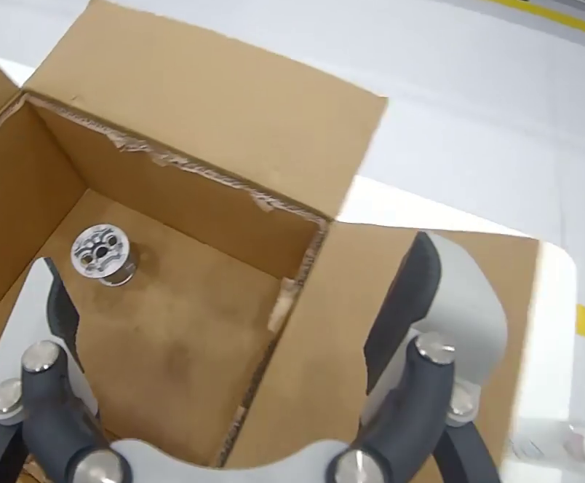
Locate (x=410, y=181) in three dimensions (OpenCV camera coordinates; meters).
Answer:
(0.414, -0.199, 1.291)

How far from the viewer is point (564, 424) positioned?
30.5cm

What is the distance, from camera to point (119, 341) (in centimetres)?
36.0

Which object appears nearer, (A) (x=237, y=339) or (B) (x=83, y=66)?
(B) (x=83, y=66)

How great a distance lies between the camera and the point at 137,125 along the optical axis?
27.9 centimetres

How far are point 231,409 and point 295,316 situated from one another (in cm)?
18.0

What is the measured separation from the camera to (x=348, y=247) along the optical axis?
0.830ft

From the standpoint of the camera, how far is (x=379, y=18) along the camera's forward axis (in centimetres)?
164.5

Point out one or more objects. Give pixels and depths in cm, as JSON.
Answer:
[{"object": "box", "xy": [175, 181], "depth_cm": 31.2}]

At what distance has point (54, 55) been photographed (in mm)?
296

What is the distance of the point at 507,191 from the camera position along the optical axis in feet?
4.35

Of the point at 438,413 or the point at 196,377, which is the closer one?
the point at 438,413

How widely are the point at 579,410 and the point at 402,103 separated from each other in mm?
1135

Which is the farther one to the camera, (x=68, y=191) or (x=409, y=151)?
(x=409, y=151)

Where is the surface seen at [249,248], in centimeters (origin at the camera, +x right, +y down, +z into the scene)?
(-4.5, 1.2, 37.1)

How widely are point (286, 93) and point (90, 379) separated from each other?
339mm

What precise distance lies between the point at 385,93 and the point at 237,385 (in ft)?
4.56

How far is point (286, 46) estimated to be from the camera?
59.19 inches
